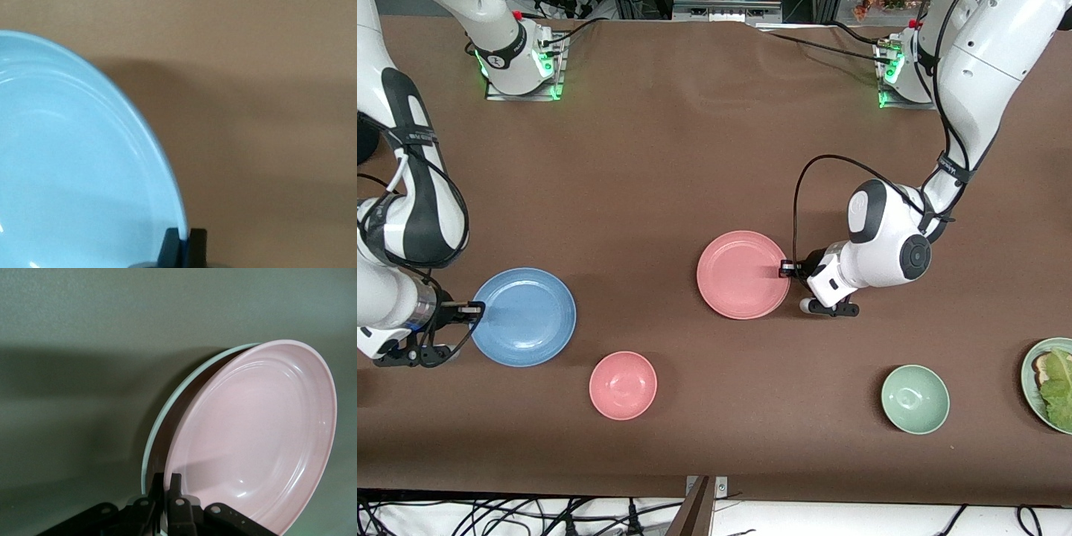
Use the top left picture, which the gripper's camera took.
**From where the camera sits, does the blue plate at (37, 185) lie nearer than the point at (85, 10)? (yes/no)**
yes

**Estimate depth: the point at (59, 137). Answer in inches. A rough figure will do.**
7 inches

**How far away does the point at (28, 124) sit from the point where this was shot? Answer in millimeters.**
182 millimeters

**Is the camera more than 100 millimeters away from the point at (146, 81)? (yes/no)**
yes

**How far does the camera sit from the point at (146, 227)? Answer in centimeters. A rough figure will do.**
17 centimeters

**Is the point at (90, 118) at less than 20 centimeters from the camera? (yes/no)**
yes

